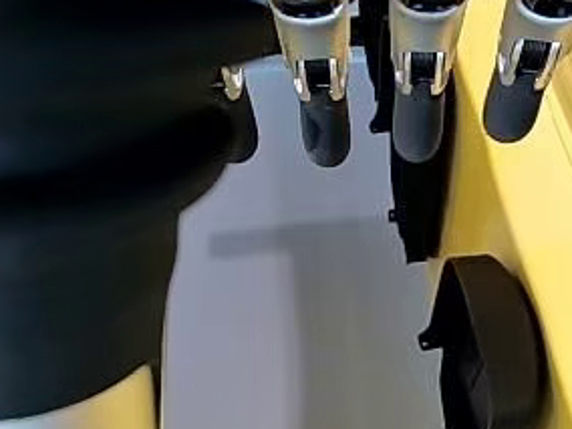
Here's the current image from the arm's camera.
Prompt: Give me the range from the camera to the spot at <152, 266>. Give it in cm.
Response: 6.7

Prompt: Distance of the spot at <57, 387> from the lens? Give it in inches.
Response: 2.6

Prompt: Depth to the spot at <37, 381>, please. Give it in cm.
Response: 6.5

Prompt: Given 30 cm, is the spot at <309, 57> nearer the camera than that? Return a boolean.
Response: true

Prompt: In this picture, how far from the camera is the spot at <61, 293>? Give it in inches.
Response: 2.5

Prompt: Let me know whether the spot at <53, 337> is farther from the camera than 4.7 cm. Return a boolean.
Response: true

